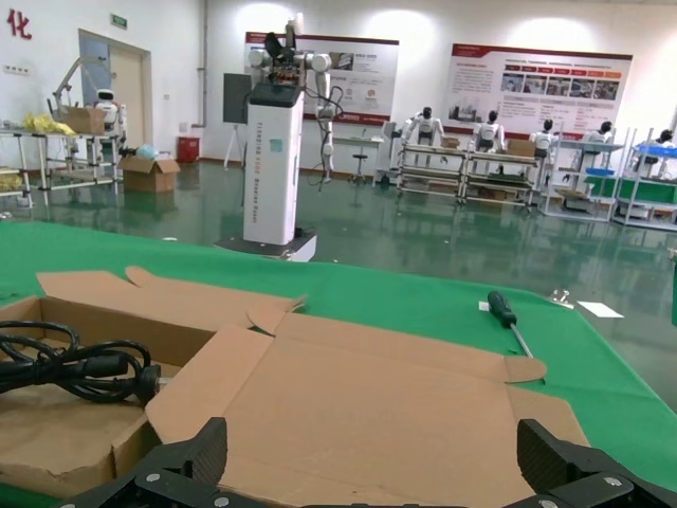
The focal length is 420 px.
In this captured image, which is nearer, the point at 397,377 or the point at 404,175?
the point at 397,377

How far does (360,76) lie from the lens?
6.135m

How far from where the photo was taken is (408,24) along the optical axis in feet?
19.327

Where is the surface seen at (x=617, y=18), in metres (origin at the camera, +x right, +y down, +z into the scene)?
(3.682, -3.171, 5.459)

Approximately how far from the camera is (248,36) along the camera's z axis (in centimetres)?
636.0

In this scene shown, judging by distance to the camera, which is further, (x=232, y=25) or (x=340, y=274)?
(x=232, y=25)

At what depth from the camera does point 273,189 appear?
8.298ft

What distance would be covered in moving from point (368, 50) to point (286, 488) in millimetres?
6586

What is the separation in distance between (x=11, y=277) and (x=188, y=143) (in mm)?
6600

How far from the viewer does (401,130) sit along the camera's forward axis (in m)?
6.099

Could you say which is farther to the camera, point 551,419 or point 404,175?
point 404,175

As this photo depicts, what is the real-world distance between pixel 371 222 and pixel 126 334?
3974 mm

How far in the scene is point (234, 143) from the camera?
22.352 feet

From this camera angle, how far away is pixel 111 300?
50.7cm

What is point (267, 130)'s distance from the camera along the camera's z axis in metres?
2.438

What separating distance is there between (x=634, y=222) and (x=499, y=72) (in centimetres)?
272.4

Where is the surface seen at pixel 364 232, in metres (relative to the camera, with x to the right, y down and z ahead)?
(0.227, -0.234, 4.011)
